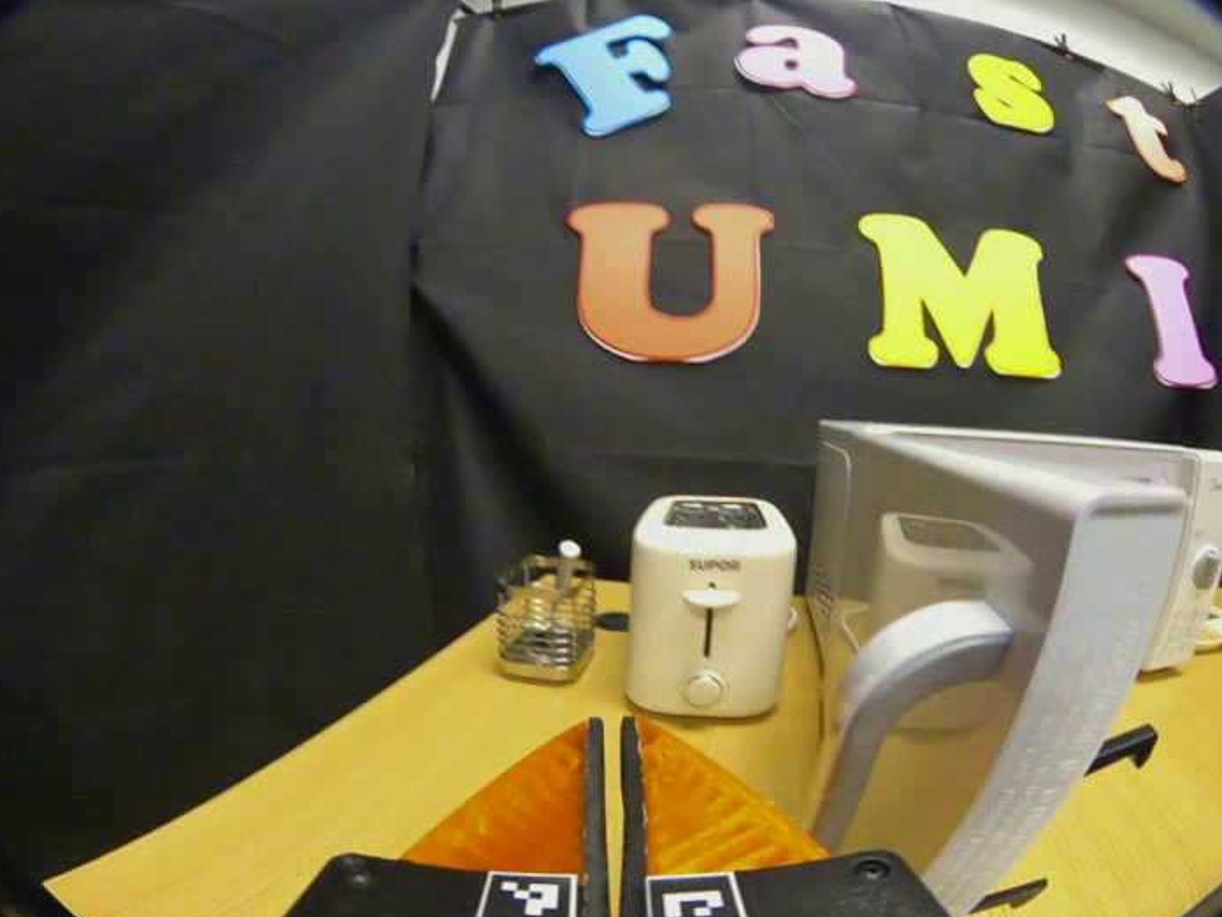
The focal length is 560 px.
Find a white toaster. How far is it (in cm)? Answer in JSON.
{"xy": [715, 541], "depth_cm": 37.8}
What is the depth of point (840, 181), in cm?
71.8
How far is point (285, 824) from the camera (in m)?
0.223
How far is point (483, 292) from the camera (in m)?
0.784
